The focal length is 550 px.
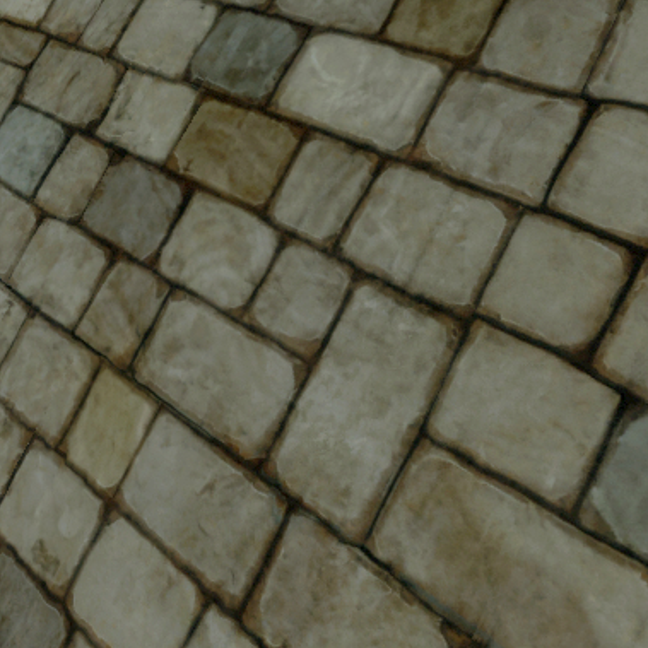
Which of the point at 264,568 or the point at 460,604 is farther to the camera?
the point at 264,568

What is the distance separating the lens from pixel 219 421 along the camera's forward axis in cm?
181

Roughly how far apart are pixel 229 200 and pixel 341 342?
68 centimetres

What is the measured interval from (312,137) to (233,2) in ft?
2.51

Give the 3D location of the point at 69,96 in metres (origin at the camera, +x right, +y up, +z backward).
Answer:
(-1.09, 1.00, -2.43)

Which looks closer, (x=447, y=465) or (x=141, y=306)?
(x=447, y=465)

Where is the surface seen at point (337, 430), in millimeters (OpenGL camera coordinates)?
(49, -298, -1622)

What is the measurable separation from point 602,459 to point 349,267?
0.88 metres

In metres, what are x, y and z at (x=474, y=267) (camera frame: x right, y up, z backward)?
(0.43, 0.16, -1.50)

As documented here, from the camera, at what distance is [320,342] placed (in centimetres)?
170

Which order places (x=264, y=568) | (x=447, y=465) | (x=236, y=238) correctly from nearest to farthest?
(x=447, y=465) < (x=264, y=568) < (x=236, y=238)

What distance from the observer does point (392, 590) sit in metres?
1.49

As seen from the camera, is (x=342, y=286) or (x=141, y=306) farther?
(x=141, y=306)

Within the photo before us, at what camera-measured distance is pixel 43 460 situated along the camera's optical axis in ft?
6.97

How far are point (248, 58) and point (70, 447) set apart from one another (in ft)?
5.05

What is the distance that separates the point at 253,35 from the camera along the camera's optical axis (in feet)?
6.61

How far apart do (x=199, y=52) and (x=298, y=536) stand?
1.78 meters

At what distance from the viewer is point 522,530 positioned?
1360mm

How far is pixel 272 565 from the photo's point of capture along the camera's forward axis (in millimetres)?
1652

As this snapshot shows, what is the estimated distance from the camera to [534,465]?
4.48 feet

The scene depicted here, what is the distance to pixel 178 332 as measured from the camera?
6.39 feet

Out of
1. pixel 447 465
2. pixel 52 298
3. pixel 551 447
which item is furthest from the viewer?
pixel 52 298

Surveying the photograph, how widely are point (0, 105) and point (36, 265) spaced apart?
0.91 meters
